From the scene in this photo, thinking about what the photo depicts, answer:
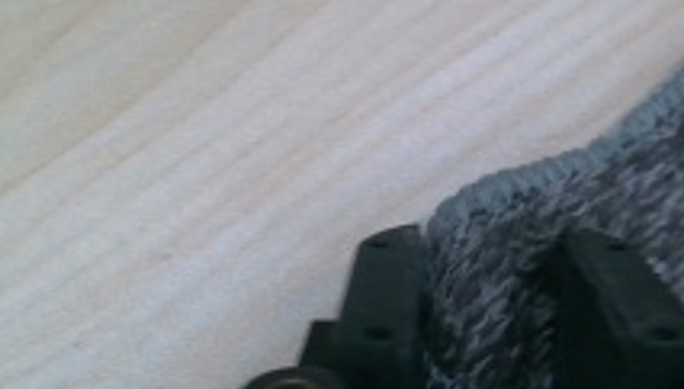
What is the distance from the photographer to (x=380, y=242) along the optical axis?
9.5cm

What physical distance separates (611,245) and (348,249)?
47 millimetres

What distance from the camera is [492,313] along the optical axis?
92 millimetres

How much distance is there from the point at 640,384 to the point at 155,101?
0.339ft

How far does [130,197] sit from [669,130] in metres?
0.093

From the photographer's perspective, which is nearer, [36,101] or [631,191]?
[631,191]

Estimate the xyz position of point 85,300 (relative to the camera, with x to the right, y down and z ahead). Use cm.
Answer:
(-4.3, 1.8, 12.3)

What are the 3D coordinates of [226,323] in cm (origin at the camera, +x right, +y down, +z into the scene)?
(-1.9, 2.2, 11.8)

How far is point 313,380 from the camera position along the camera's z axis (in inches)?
2.80

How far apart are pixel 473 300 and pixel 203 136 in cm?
6.4

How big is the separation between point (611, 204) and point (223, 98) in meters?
0.075

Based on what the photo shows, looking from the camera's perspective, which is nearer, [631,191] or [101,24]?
[631,191]

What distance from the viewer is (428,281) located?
0.094 metres

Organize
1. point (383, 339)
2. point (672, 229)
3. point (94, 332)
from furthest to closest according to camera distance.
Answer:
point (94, 332), point (672, 229), point (383, 339)

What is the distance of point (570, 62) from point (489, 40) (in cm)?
1.6

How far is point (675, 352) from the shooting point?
2.61 inches

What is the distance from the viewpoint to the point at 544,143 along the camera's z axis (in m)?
0.124

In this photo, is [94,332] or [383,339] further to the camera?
[94,332]

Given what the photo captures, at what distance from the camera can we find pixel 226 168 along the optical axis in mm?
131

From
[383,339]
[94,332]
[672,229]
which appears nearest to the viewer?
[383,339]

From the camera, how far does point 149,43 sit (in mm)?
145

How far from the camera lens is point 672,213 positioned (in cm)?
9.6

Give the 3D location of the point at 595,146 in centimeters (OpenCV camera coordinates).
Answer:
(4.2, -0.8, 11.1)
